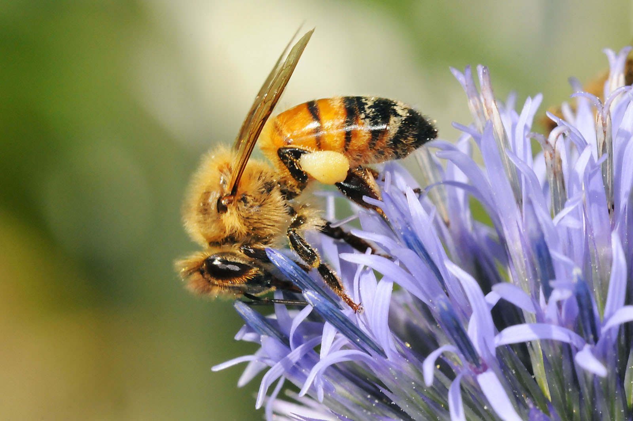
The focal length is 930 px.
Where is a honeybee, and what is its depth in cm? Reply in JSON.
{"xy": [275, 191], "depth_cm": 3.6}
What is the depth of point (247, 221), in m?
0.04
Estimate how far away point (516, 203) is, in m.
0.03
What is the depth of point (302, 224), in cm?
3.6
